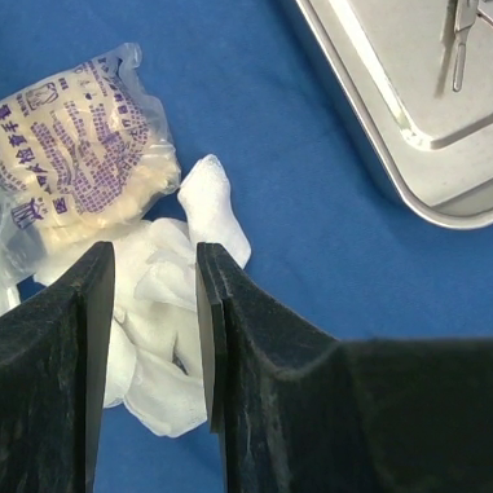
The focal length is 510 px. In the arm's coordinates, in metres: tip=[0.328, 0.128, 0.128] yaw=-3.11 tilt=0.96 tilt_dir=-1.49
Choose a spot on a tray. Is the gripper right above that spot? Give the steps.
Tray: at (467, 157)
Where the gripper would land: (168, 243)
Gap right in the picture ≈ 0.147 m
Gap up in the picture ≈ 0.040 m
Picture right, in the arm's axes = (cos(yaw), sin(yaw)) = (cos(-3.11), sin(-3.11)) = (-1.000, -0.032)
Picture up, in the arm's axes = (-sin(yaw), cos(yaw)) = (0.032, -1.000)
Move = gap right · picture right + gap up · picture up = 0.147 · (-1.000, -0.032) + 0.040 · (0.032, -1.000) = (-0.146, -0.045) m
Target = tip + move = (0.328, 0.128) + (-0.146, -0.045) = (0.182, 0.083) m
Length of the move = √((-0.146)² + (-0.045)²) = 0.153 m
Lined up (within 0.02 m)? 0.153 ≥ 0.02, so no
